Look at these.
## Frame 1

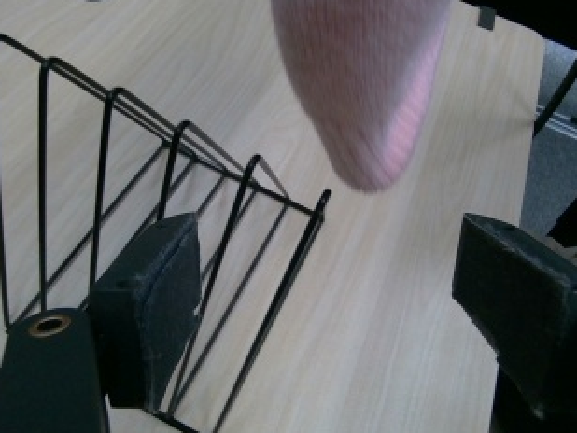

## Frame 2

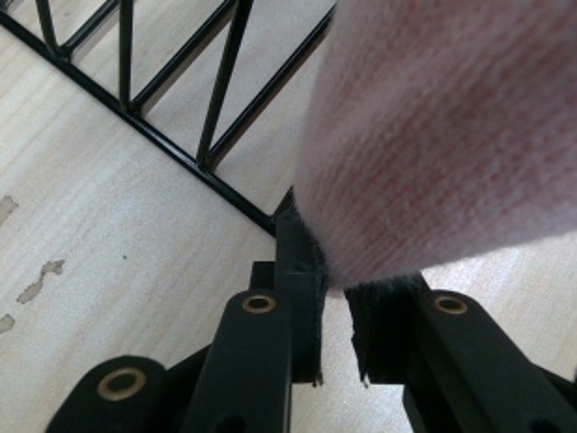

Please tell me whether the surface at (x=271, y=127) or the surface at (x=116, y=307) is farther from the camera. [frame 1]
The surface at (x=271, y=127) is more distant.

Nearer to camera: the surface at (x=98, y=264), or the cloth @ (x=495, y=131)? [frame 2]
The cloth @ (x=495, y=131) is closer.

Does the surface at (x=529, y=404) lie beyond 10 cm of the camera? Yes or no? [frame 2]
No

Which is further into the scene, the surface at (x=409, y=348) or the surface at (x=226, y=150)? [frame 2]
The more distant is the surface at (x=226, y=150).

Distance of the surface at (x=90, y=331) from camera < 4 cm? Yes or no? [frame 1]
No

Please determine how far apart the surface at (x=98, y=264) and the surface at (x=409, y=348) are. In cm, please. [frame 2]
Estimated: 10.4 cm.

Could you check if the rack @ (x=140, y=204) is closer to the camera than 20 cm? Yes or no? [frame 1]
No

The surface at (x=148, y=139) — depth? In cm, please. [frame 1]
The surface at (x=148, y=139) sits about 36.8 cm away.

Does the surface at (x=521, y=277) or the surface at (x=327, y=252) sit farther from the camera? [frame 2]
I'd go with the surface at (x=521, y=277).

